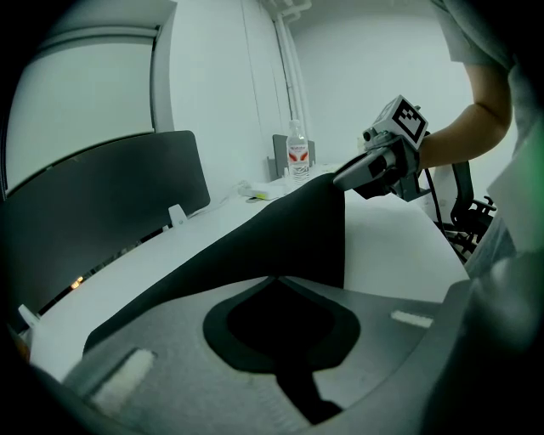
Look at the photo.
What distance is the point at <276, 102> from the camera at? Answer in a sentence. The estimated depth of the point at <276, 102> from the camera is 0.813 m.
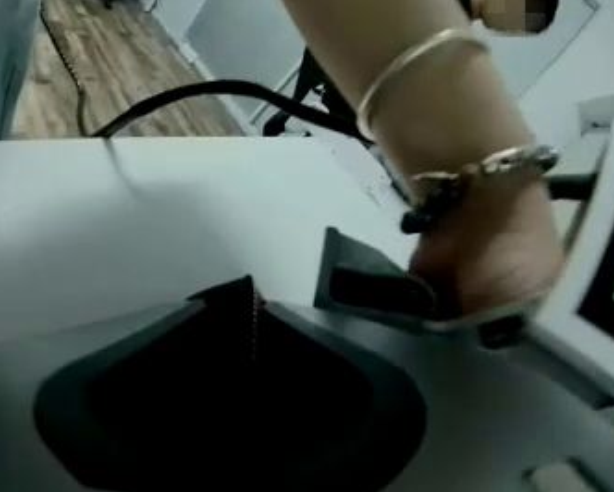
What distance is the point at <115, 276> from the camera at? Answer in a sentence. The estimated depth of the point at <115, 276> from the camera is 0.131 m.
